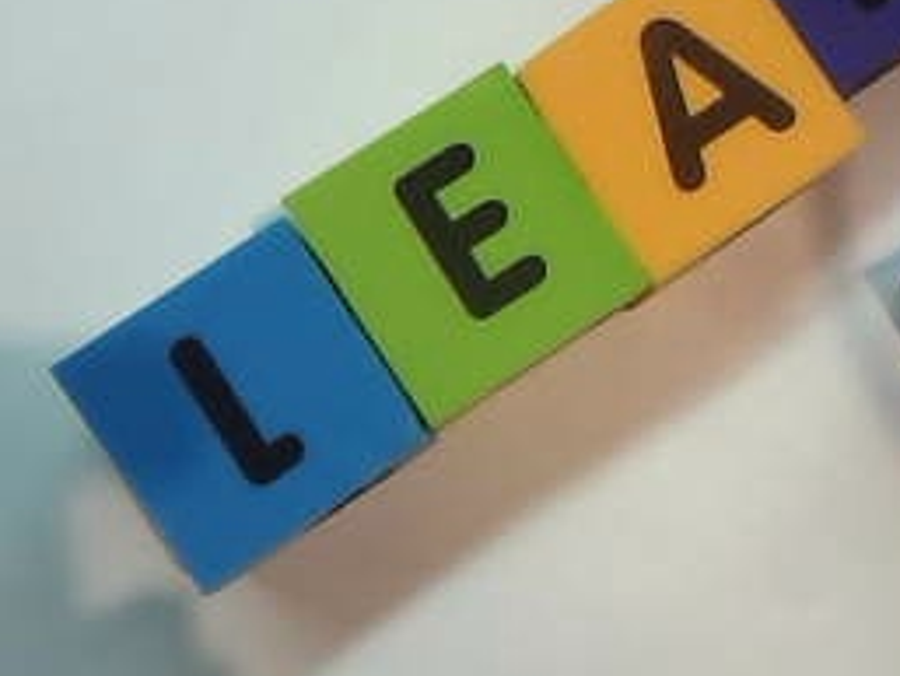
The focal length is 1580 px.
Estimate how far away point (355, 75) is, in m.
0.34
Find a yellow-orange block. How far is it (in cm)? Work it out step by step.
Pixel: (684, 96)
Endpoints: (617, 0), (761, 211)
Apparent span = √((761 − 617)² + (211 − 0)²) = 255 px
Real span ≈ 4.7 cm
Distance = focal length × real span ÷ apparent span = 1580 × 4.7 ÷ 255 = 29.1 cm
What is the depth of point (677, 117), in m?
0.29
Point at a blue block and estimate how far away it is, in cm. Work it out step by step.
Pixel: (243, 401)
Endpoints: (129, 481), (359, 328)
Apparent span = √((359 − 129)² + (481 − 328)²) = 276 px
Real span ≈ 4.9 cm
Distance = focal length × real span ÷ apparent span = 1580 × 4.9 ÷ 276 = 28.1 cm
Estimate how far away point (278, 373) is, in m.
0.29
